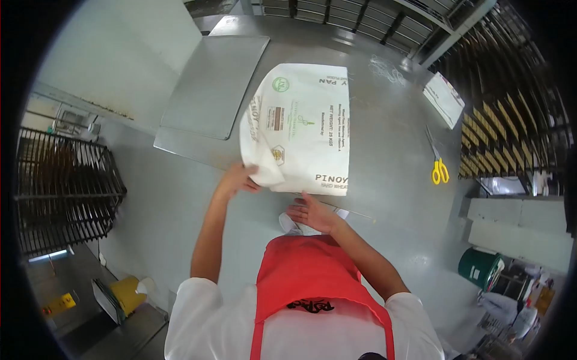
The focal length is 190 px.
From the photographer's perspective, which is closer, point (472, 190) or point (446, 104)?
point (446, 104)

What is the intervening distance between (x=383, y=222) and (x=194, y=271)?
608 millimetres

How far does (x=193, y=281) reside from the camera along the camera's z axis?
300mm

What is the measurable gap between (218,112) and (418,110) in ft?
2.385

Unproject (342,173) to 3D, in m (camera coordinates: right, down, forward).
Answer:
(0.136, -0.053, 0.547)

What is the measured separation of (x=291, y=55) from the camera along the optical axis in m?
0.548

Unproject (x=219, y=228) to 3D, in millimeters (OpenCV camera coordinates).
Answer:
(-188, 91, 408)

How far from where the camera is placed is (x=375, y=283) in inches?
15.51

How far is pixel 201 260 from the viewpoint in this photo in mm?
369

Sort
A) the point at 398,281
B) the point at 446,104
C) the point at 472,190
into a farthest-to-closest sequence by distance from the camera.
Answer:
the point at 472,190
the point at 446,104
the point at 398,281

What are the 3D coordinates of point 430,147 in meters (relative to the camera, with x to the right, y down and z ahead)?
(0.495, -0.161, 0.546)

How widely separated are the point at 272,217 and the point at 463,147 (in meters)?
1.621

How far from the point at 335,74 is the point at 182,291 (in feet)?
2.474

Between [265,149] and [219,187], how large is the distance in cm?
17.0

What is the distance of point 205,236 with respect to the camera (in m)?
0.379

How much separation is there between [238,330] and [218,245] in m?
0.255

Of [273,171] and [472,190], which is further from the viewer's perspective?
[472,190]

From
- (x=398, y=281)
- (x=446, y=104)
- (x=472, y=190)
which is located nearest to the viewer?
(x=398, y=281)

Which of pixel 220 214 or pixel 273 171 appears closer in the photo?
pixel 220 214

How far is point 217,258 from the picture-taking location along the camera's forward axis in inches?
15.80

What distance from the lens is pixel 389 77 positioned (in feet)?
1.778

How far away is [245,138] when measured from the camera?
0.495 meters

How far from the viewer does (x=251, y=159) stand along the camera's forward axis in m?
0.487
